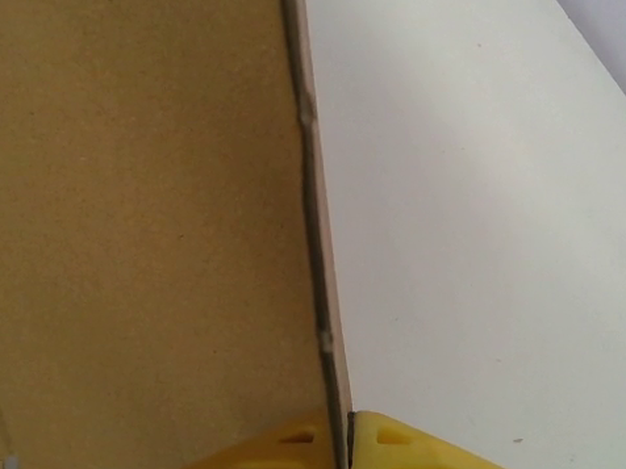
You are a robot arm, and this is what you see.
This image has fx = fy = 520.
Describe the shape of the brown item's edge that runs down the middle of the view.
It is long, thin and nearly straight, with a few small bumps along it.

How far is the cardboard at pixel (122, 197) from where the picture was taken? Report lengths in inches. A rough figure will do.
6

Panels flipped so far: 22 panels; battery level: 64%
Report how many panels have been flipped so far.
22 panels

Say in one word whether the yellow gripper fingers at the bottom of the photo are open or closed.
Closed

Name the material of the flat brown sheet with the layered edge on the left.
It is corrugated cardboard.

